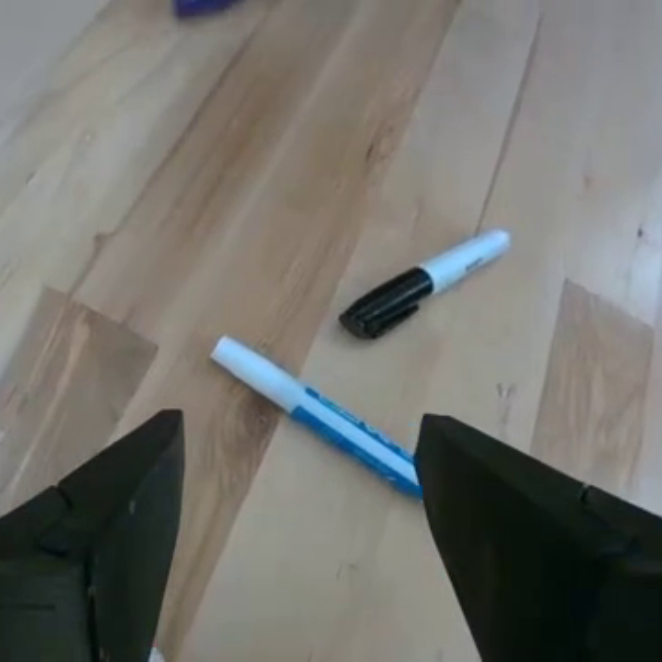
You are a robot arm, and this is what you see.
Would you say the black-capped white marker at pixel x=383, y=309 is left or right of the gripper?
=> right
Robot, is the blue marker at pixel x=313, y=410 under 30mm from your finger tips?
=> no
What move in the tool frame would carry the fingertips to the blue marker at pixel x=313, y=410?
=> 0.9cm right; 2.9cm down; 6.8cm forward
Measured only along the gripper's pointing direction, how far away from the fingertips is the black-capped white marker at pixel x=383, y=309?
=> 9.9cm
